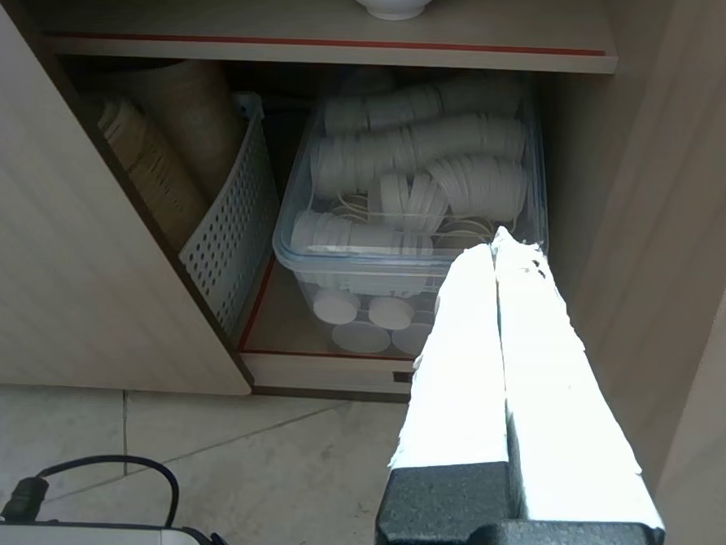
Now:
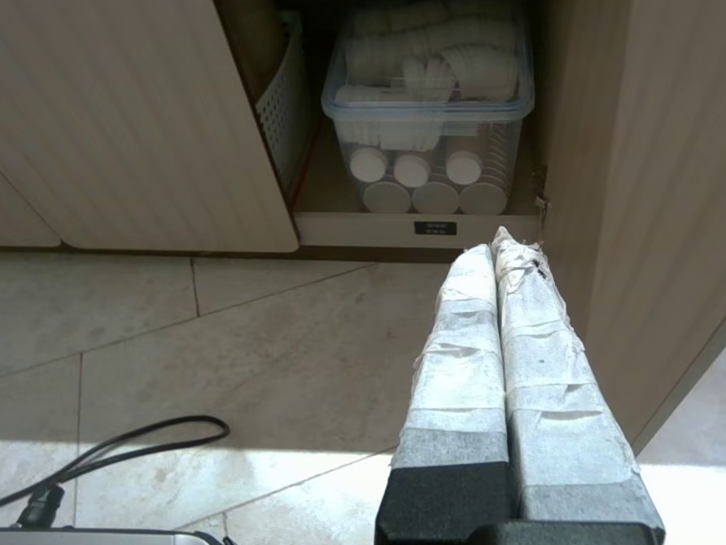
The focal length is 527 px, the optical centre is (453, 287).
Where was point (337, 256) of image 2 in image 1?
[301, 390]
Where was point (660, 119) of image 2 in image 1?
out of view
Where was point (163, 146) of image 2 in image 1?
[65, 298]
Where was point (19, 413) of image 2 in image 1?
out of view
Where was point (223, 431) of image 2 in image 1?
out of view
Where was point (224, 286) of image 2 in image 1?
[161, 431]
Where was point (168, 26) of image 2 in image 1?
[45, 183]
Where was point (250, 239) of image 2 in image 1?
[190, 383]
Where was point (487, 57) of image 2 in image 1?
[487, 173]
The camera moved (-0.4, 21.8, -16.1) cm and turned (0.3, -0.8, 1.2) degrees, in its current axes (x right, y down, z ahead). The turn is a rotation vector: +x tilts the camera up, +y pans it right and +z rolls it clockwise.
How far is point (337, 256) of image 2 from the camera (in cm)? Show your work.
In image 1: (301, 390)
Lens distortion: small
With the camera's turn undone = (301, 390) rotated by (-0.3, 0.8, -1.2) degrees = (311, 396)
Shift in y = 396 - 256 = 140 px
Pixels from centre = 396 - 287 = 109 px
Depth = (focal length · move down - pixels from centre · move ahead) / shift = (527 · 21.8 - 109 · (-16.1)) / 140 = (11488.6 - (-1754.9)) / 140 = 13243.5 / 140 = 94.6 cm
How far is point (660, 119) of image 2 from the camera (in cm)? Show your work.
In image 1: out of view, so can't triangulate
Estimated depth ≈ 37.6 cm
